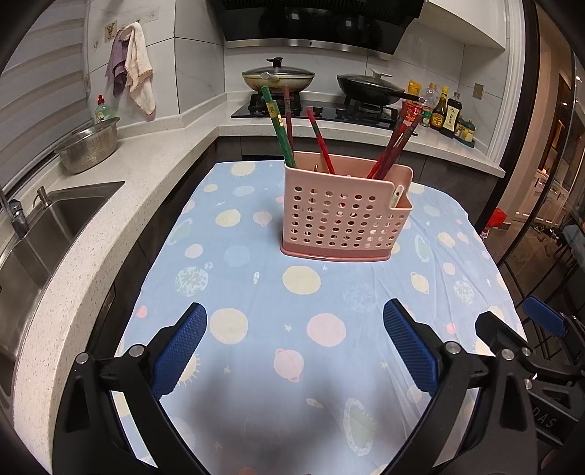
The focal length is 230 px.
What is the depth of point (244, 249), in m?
0.349
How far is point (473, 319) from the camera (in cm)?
26.1
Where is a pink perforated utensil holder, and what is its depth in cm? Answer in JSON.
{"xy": [340, 216], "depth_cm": 29.0}
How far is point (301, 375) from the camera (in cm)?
21.7
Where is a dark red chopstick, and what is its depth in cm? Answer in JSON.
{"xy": [309, 113], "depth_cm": 26.8}
